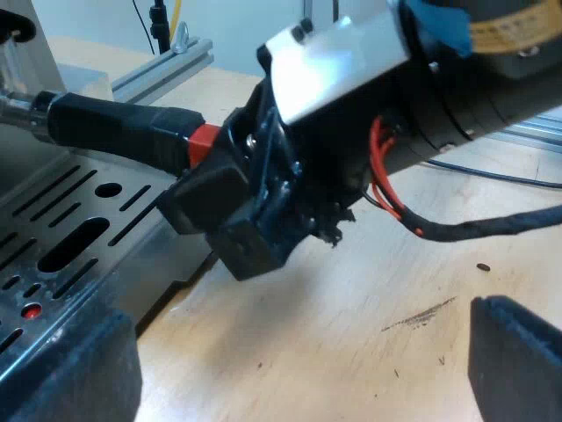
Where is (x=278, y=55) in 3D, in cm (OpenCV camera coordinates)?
(-0.3, -6.2, 19.7)

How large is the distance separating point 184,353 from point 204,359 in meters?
0.014

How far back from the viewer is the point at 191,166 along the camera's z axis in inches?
9.39

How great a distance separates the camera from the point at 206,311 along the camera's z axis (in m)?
0.370

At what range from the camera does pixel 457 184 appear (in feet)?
1.635

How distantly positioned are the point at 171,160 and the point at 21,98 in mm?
87

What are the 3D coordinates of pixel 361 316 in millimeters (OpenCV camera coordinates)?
(51, 64, 369)

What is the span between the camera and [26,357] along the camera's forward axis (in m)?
0.271

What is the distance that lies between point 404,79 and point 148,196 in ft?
0.796

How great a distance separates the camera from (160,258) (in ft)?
1.126

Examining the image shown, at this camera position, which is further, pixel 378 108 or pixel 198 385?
pixel 198 385

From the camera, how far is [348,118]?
19.1cm

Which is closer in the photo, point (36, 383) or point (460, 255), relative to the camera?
point (36, 383)

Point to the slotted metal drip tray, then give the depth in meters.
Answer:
[79, 221], 0.357 meters

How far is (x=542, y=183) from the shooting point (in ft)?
1.623

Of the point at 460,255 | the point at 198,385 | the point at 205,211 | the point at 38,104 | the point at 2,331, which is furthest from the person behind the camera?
the point at 460,255

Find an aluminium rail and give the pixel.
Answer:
(167, 70)

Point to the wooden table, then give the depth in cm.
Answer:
[350, 334], 35.6 cm

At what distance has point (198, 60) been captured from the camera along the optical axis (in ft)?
2.260

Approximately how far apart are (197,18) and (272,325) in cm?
108.9
